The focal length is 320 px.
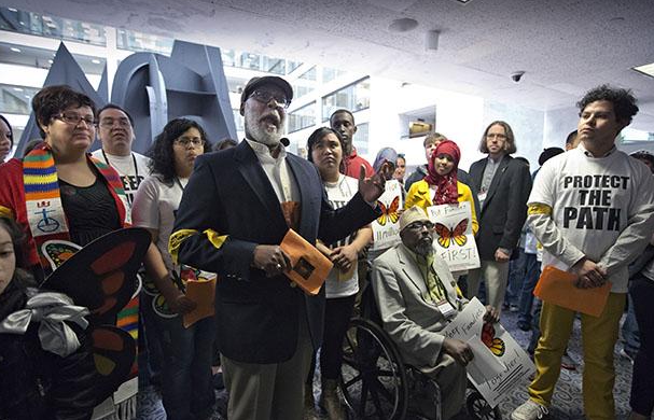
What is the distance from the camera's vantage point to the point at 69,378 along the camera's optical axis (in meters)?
1.18

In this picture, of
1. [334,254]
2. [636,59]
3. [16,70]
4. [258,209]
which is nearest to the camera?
[258,209]

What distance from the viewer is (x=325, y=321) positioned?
2.13 meters

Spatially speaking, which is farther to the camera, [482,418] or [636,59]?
[636,59]

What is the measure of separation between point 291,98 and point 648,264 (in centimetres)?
244

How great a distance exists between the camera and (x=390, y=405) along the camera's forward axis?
244 cm

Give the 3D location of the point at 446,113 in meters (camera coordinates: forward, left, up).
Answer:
(8.58, -3.21, 2.59)

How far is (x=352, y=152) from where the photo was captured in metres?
2.94

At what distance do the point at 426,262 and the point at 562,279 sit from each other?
828 mm

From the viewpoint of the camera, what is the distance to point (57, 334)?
112 cm

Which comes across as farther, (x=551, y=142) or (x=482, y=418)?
(x=551, y=142)

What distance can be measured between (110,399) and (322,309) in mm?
1047

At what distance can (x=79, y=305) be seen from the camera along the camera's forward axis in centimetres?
128

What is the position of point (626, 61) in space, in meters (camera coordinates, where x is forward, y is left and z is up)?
(4.30, -4.01, 1.98)

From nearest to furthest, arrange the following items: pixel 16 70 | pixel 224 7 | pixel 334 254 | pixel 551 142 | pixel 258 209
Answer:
pixel 258 209 → pixel 334 254 → pixel 224 7 → pixel 551 142 → pixel 16 70

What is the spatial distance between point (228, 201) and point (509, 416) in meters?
2.51

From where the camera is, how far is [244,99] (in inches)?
56.7

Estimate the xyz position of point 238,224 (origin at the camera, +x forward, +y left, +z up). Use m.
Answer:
(1.29, 0.36, -0.06)

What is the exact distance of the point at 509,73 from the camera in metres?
4.99

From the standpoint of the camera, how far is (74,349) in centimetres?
114

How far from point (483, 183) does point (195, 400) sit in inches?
126

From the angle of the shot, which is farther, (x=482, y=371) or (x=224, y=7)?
(x=224, y=7)

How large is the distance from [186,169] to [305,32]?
233 centimetres
